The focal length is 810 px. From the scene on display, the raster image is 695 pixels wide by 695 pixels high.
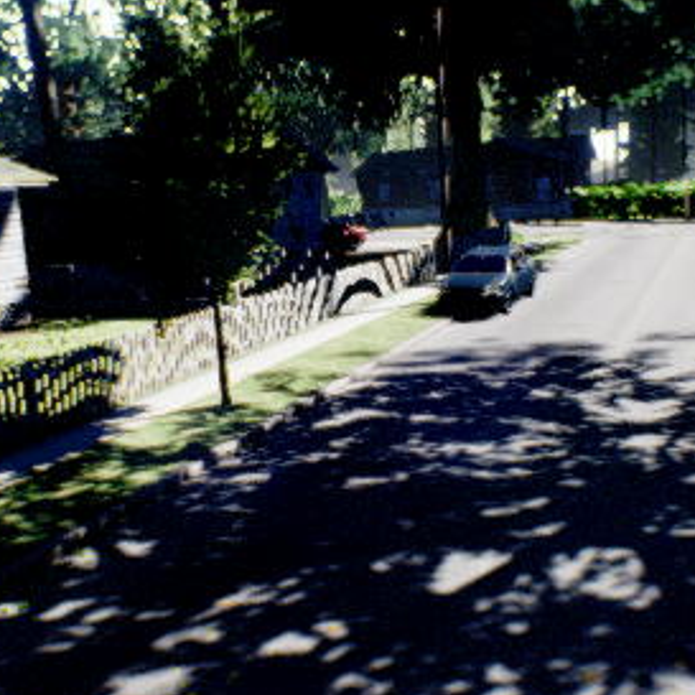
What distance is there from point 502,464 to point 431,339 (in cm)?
882

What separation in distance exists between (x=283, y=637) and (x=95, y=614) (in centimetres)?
191

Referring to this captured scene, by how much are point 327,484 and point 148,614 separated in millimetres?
3431

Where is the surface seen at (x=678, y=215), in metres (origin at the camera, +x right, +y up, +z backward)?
(21.95, 8.95, -54.26)

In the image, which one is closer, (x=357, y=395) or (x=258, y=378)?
(x=357, y=395)

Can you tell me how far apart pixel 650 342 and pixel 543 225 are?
130ft

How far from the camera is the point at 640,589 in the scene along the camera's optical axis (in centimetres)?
758

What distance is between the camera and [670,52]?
4042cm

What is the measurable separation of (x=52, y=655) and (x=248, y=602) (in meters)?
1.76

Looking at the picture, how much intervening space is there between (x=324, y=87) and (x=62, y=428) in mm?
28787

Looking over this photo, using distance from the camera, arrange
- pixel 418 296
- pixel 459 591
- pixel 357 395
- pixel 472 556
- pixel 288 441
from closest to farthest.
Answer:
pixel 459 591 → pixel 472 556 → pixel 288 441 → pixel 357 395 → pixel 418 296

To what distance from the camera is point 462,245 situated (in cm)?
3446

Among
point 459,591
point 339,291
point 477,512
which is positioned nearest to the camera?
point 459,591

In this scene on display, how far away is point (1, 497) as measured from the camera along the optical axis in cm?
1059

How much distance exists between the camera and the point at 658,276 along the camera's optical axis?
27.7m

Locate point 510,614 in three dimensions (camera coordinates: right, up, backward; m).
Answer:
(1.41, -2.31, -7.30)

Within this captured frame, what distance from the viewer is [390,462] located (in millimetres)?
11342

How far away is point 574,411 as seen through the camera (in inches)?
517

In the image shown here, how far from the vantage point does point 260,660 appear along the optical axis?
684 cm

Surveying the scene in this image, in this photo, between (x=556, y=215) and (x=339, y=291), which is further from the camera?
(x=556, y=215)

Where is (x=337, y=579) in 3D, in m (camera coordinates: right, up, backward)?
(-0.11, -2.24, -8.13)

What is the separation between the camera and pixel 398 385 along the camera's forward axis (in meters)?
15.5

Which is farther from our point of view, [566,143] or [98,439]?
[566,143]
